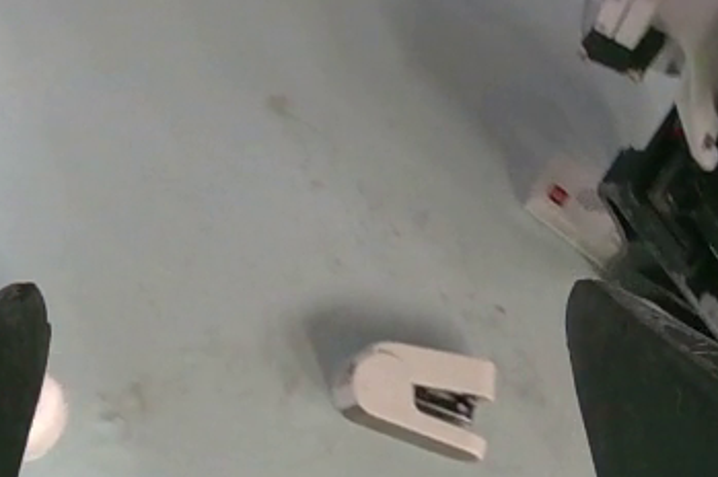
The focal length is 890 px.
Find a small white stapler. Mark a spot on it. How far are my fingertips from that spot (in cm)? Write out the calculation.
Where the fingertips would meet: pixel (304, 296), depth ≈ 14.9 cm
Small white stapler: pixel (412, 389), depth ≈ 35.5 cm
Forward = object depth - fingertip depth = 35.5 - 14.9 = 20.6 cm
Right of the fingertips ≈ 4.0 cm
Down from the fingertips ≈ 6.2 cm
Straight-line distance = sqrt(forward^2 + right^2 + down^2) = sqrt(20.6^2 + 4.0^2 + 6.2^2) = 21.9 cm
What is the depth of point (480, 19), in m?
0.453
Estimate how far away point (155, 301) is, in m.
0.362
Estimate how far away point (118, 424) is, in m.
0.344
